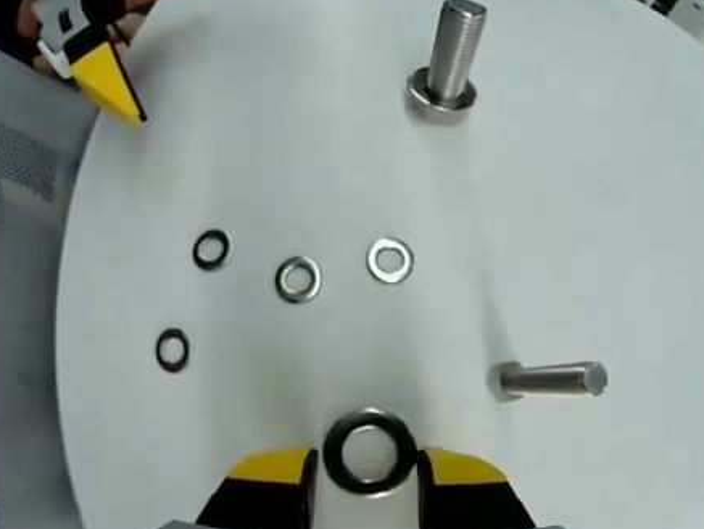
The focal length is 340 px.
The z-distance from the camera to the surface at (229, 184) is 15.5 centimetres.
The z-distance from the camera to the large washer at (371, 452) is 11.6 centimetres.
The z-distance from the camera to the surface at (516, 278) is 13.8 centimetres.
